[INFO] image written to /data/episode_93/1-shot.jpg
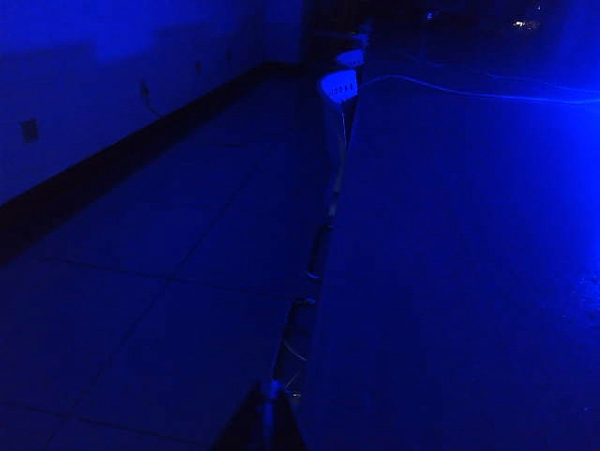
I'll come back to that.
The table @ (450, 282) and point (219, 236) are 1.65m apart.
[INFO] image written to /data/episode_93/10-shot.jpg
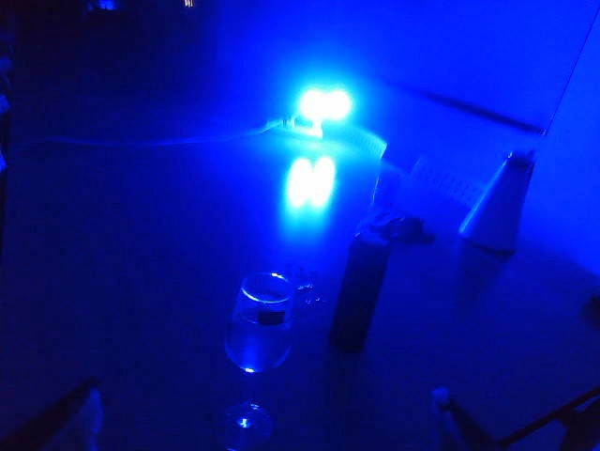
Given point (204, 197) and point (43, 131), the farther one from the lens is point (43, 131).
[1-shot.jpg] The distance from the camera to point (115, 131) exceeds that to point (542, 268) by 2.11m.
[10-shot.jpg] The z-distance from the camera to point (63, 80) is 2.19m.
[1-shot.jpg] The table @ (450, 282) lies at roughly 0.41m from the camera.
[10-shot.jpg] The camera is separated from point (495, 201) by 1.21m.
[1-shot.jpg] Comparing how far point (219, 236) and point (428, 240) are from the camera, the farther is point (219, 236).
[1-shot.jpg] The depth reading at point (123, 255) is 1.77m.
